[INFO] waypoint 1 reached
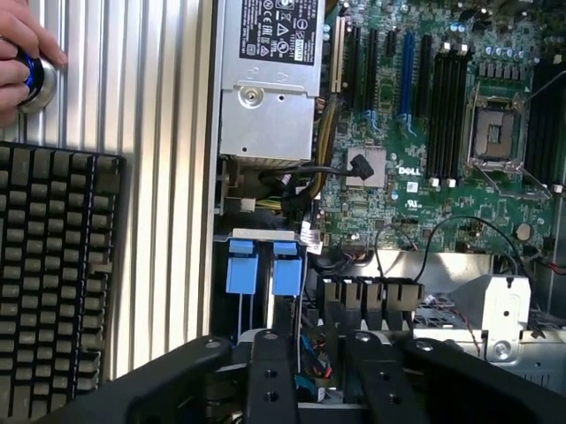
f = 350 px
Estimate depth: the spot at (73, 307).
0.357 meters
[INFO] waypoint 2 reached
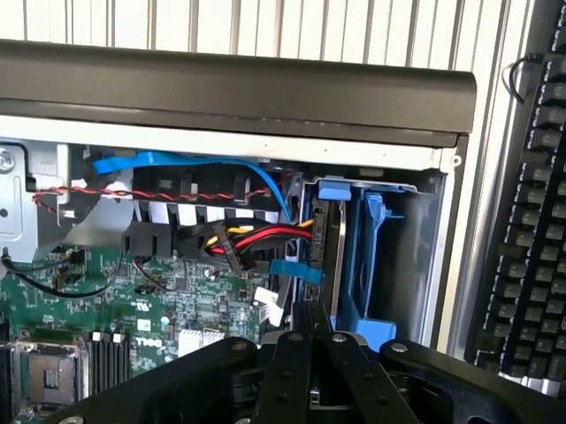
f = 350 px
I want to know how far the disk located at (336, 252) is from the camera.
0.193 meters
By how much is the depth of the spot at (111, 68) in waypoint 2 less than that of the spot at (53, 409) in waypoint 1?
0.199 meters
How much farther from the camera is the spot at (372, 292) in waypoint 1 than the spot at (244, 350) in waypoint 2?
0.231 meters
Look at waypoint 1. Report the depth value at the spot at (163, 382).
0.085 meters
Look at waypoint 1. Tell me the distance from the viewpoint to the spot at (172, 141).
0.393 meters
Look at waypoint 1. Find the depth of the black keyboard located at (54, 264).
0.355 meters
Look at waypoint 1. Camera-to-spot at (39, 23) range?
0.343 meters
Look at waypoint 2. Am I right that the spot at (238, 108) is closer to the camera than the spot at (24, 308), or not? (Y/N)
Y
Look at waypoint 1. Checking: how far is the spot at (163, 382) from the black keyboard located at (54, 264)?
0.340 meters
